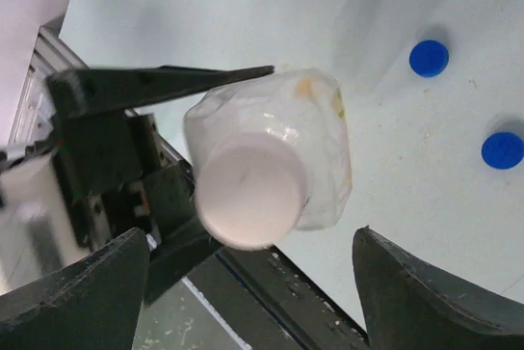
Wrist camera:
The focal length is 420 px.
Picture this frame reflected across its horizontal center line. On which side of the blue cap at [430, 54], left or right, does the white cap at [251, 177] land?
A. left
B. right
A
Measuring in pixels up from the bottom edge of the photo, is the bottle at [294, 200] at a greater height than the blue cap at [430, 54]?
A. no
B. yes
A
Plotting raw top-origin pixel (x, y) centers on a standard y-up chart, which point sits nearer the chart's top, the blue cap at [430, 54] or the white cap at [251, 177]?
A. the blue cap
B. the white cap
B
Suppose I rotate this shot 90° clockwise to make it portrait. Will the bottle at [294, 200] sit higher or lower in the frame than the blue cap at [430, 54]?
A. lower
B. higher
B
